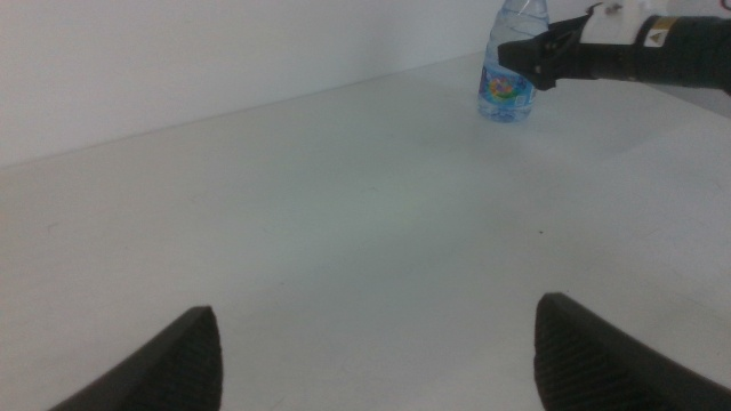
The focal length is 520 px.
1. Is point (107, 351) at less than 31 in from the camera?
yes
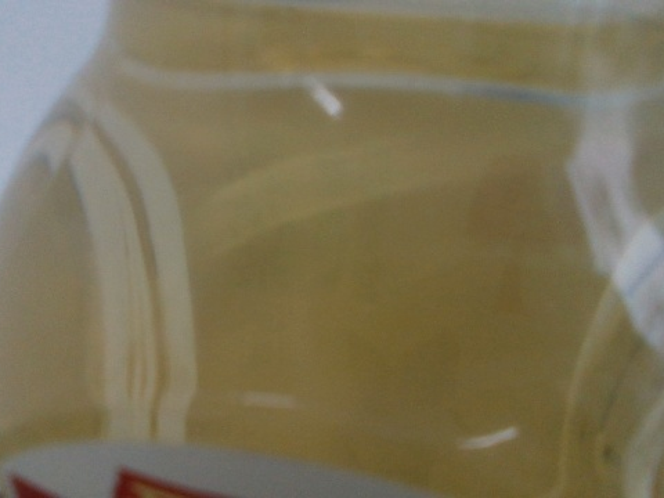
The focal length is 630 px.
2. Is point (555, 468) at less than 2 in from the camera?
no
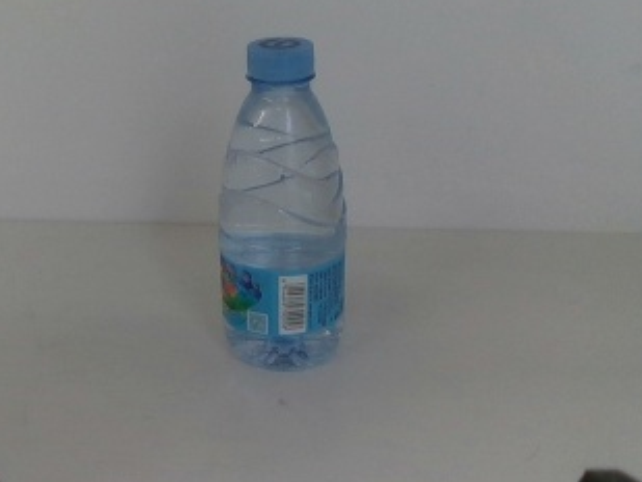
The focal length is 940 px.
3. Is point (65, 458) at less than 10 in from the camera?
no
